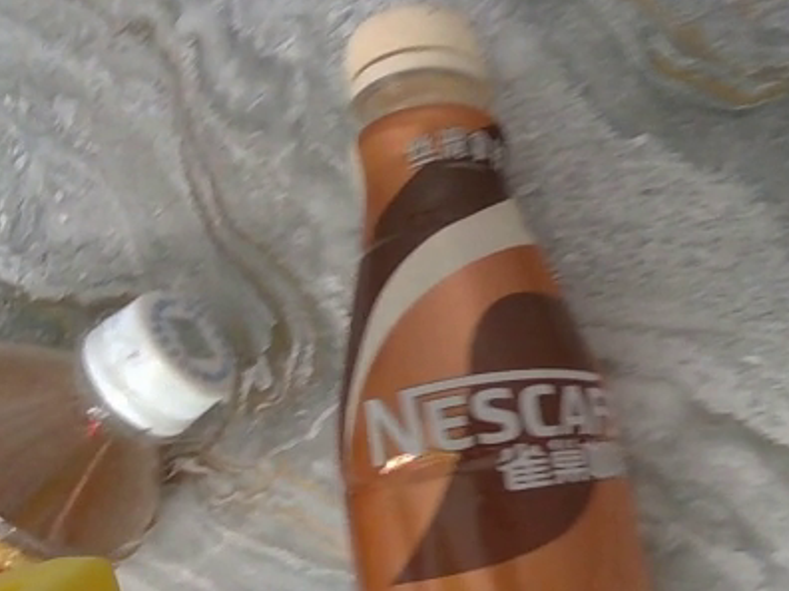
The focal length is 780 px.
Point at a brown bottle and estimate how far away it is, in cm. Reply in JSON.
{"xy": [485, 492], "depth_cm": 12.9}
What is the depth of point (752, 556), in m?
0.174
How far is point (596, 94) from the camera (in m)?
0.191
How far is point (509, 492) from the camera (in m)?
0.129
